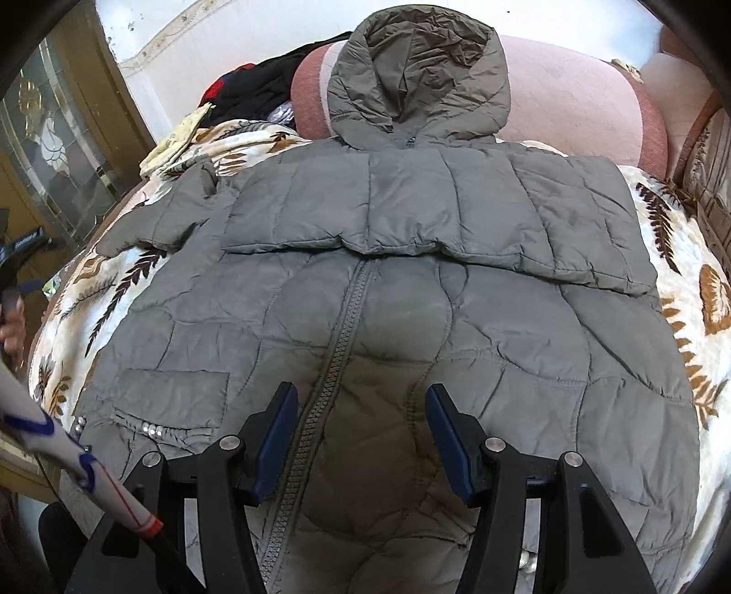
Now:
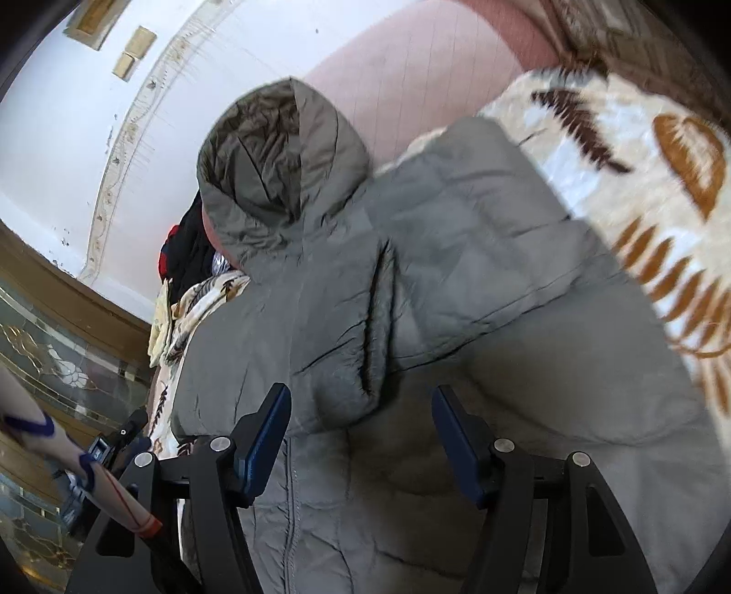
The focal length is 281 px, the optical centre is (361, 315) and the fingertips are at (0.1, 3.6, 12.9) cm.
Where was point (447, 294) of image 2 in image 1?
[576, 244]
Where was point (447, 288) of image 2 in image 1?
[577, 241]
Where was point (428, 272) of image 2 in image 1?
[564, 224]
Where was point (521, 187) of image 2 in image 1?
[632, 226]
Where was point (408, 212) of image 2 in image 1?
[550, 181]
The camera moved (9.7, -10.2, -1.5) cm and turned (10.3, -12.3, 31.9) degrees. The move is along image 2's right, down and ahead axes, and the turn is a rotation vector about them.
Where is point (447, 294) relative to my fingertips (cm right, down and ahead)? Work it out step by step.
Match in image 1: (576, 244)
Lens distortion: too large to triangulate
Depth ≈ 15.6 cm
Right of the camera ≈ 4.9 cm
Down from the camera ≈ -1.3 cm
Offset = (right, down, depth) - fingertips = (4.9, -1.3, 15.6) - (0.1, 3.6, 12.9) = (4.8, -4.9, 2.7) cm
If I closed now, would that point be between the fingertips? no
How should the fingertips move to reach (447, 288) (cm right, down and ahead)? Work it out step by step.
Match in image 1: (577, 241)
Lens distortion: too large to triangulate
Depth ≈ 15.8 cm
Right of the camera ≈ 5.0 cm
Down from the camera ≈ -1.6 cm
Offset = (right, down, depth) - fingertips = (5.0, -1.6, 15.8) - (0.1, 3.6, 12.9) = (4.9, -5.2, 2.9) cm
If I closed now, would that point be between the fingertips? no
